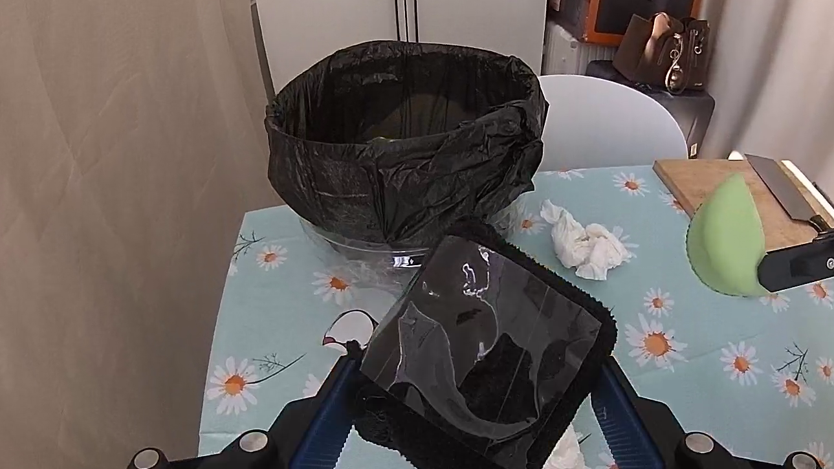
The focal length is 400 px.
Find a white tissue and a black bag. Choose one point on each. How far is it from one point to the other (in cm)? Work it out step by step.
White tissue: at (592, 250), depth ≈ 38.9 cm
Black bag: at (395, 142), depth ≈ 23.5 cm
Gap across the image ≈ 17.9 cm
Depth gap = 38.9 - 23.5 = 15.4 cm
Straight-line distance = sqrt(gap across the image^2 + depth gap^2) = sqrt(17.9^2 + 15.4^2) = 23.6 cm
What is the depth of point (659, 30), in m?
0.89
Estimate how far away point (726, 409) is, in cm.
30.5
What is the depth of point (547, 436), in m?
0.10
